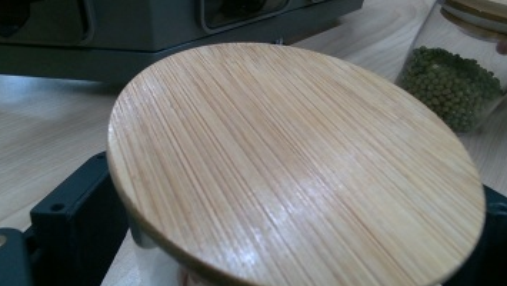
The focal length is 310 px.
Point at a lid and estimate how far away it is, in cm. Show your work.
Location: (294, 166)
Edge pixels: (108, 147), (484, 210)
Size in the image = sqrt((484 - 108)^2 + (210 - 147)^2) = 381 px
True size ≈ 6.6 cm
Depth = focal length * true size / size in the image = 310 * 6.6 / 381 = 5.4 cm
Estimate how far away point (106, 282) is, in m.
0.11
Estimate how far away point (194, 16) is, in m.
0.17
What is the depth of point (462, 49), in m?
0.17
